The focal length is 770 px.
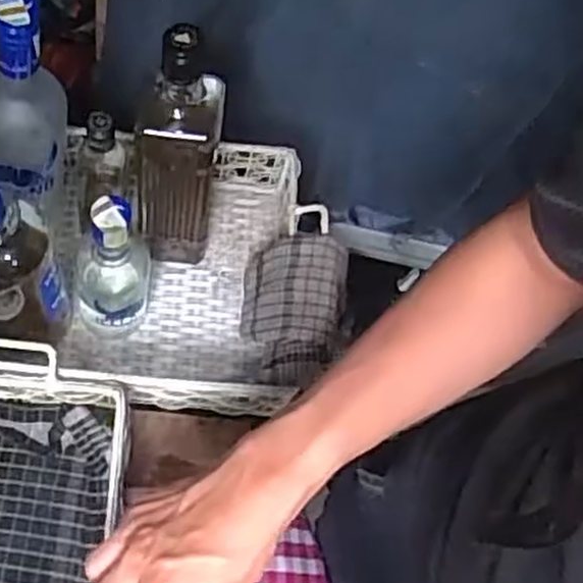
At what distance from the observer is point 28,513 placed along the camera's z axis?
63.7 centimetres

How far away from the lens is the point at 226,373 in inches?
28.24

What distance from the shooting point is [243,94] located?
77.9 cm

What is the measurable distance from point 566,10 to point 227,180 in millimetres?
338

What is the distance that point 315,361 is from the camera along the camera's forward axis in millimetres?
644

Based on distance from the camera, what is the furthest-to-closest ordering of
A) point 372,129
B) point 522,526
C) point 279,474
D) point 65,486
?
point 372,129, point 65,486, point 279,474, point 522,526

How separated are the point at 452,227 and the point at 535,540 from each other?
586mm

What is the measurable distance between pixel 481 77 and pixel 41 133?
429 millimetres

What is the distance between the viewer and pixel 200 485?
49.4cm

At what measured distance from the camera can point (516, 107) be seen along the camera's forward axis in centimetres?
79.1

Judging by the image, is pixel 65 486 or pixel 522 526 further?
pixel 65 486

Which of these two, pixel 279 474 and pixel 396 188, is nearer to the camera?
pixel 279 474

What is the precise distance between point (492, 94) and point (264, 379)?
36.1cm

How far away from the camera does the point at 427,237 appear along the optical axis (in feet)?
3.179

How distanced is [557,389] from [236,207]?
395 mm

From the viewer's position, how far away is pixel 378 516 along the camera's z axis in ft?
2.164

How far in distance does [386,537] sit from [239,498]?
0.218 m

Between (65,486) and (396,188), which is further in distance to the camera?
(396,188)

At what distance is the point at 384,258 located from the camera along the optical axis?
0.969 meters

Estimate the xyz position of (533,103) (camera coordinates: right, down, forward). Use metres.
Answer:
(0.228, -0.184, 0.784)

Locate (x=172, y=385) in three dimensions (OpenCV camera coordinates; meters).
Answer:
(-0.098, 0.076, 0.630)

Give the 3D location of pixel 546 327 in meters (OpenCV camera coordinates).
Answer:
(0.155, 0.020, 0.523)

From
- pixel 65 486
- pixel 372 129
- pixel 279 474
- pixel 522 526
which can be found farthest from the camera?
pixel 372 129
